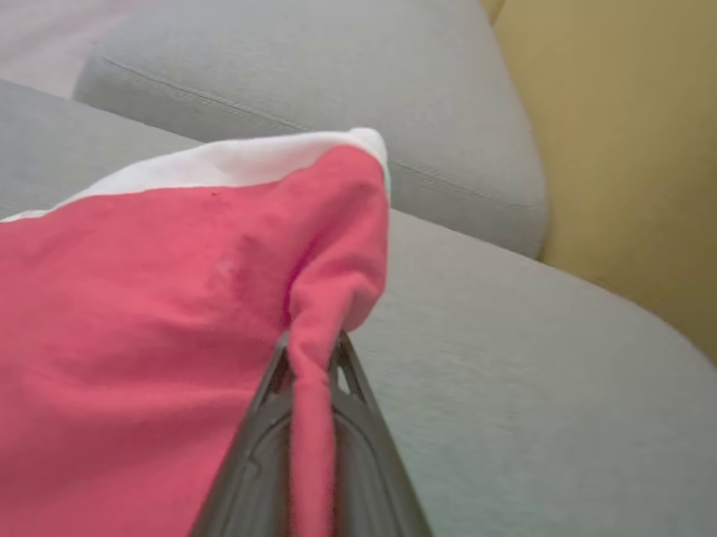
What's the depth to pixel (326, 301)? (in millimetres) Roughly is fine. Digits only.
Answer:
93
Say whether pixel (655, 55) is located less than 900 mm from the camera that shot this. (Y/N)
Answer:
Y.
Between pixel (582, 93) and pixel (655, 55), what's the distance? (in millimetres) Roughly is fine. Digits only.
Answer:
116
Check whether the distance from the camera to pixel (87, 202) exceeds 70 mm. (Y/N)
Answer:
Y.
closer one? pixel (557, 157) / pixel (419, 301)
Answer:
pixel (419, 301)
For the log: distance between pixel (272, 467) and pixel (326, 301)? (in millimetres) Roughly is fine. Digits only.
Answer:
39
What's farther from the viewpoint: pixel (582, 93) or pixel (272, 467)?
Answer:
pixel (582, 93)
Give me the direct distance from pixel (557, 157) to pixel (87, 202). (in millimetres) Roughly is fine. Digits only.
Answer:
576
